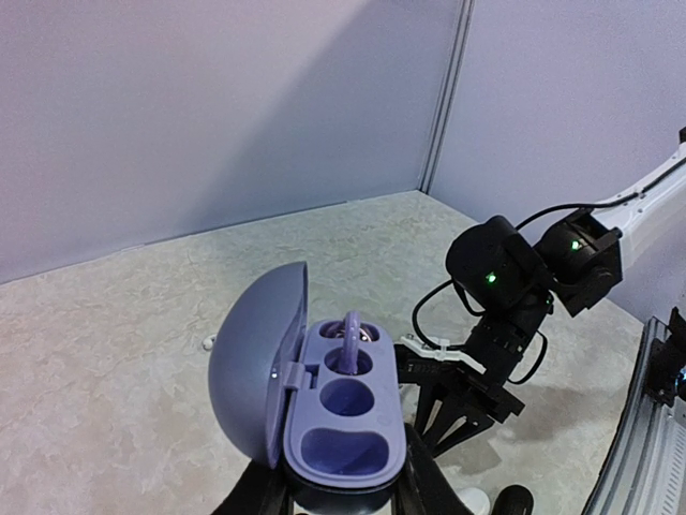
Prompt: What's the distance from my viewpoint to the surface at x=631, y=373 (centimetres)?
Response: That's 46cm.

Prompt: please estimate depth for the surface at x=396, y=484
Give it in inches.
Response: The camera is 3in from the surface at x=396, y=484.

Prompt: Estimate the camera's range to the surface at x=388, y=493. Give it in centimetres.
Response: The depth is 7cm.

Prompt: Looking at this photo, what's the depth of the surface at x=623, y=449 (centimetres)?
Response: I'd say 33cm.

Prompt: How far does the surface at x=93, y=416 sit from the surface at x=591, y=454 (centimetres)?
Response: Close to 57cm.

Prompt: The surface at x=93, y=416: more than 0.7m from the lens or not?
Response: No.

